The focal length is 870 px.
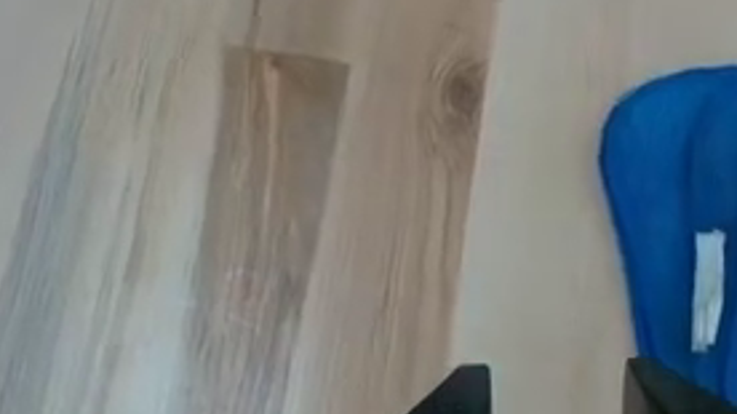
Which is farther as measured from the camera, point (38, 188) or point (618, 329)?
point (38, 188)

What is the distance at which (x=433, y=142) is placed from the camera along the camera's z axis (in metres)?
0.27

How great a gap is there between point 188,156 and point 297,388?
8.0cm

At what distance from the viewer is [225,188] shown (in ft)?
0.89

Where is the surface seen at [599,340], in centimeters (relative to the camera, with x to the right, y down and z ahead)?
(6.8, 3.9, 24.7)

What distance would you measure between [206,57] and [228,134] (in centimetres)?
2.8

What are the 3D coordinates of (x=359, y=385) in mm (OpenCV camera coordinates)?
(-2, 51, 247)

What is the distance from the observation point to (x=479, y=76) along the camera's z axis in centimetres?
27.9

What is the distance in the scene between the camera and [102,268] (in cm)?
26.3

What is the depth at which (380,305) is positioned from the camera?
0.26 metres

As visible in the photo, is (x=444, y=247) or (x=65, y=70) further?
(x=65, y=70)

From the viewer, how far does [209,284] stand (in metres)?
0.26

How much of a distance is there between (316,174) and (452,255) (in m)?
0.05

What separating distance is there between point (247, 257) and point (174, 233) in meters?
0.02

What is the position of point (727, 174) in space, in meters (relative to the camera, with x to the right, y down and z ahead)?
(0.109, -0.010, 0.253)

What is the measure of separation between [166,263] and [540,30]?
0.456 ft

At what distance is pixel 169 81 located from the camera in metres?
0.28

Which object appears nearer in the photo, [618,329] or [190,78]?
[618,329]

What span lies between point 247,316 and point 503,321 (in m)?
0.07

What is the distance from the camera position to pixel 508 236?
0.853 ft

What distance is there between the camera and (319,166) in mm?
271
